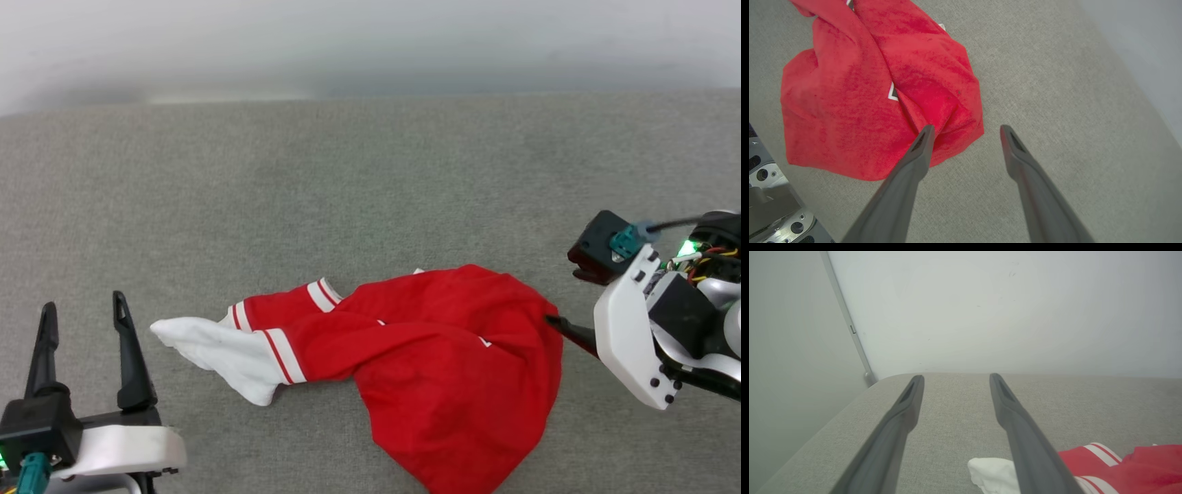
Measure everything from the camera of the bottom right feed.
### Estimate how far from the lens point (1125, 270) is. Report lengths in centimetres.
45.2 cm

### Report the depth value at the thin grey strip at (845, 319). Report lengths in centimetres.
68.1 cm

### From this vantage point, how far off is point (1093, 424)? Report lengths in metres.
0.270 m

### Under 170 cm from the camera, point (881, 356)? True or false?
true

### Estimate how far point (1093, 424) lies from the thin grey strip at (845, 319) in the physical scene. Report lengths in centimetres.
87.8 cm

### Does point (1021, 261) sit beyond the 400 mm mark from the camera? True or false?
true

